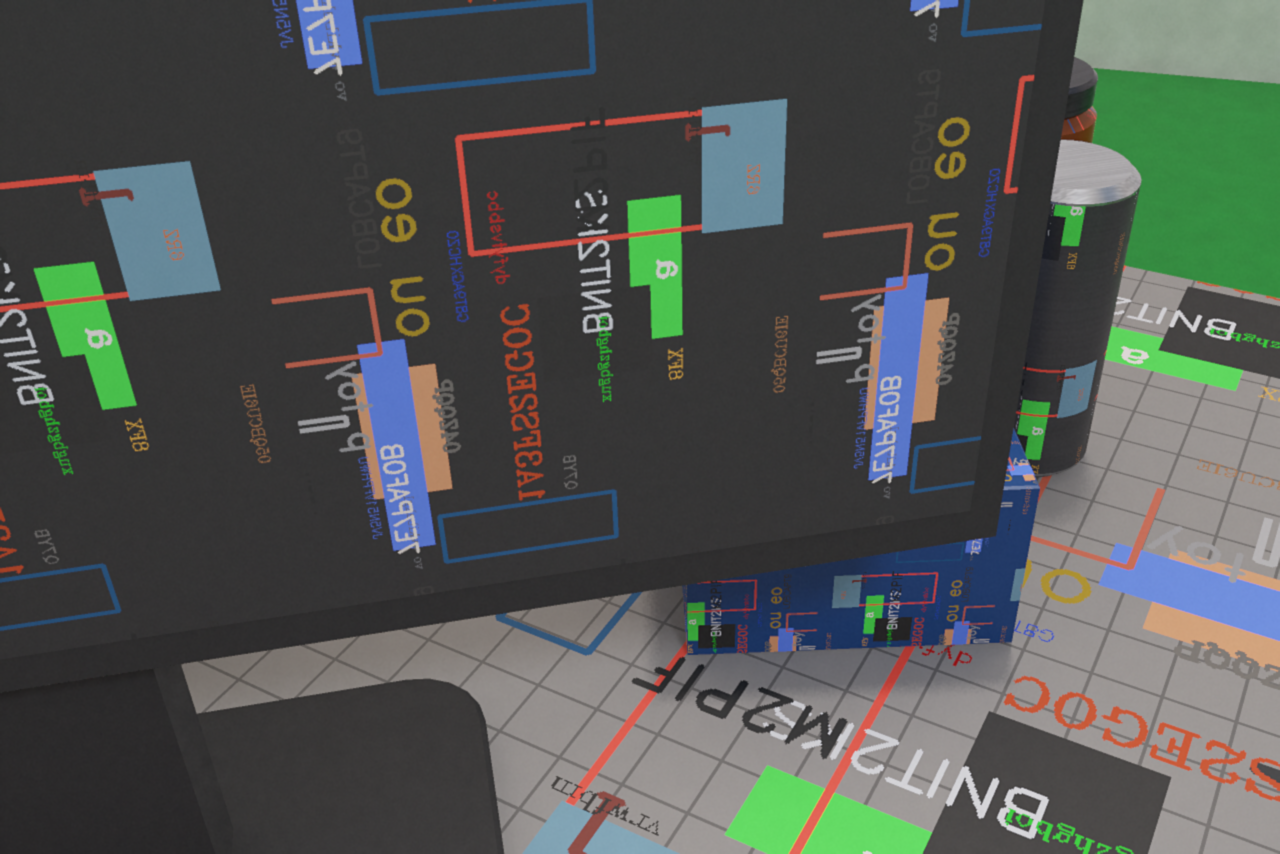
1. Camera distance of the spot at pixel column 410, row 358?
29.7 centimeters
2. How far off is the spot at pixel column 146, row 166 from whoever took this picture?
26.1 centimeters
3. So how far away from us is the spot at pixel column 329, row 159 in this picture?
26.8 centimeters
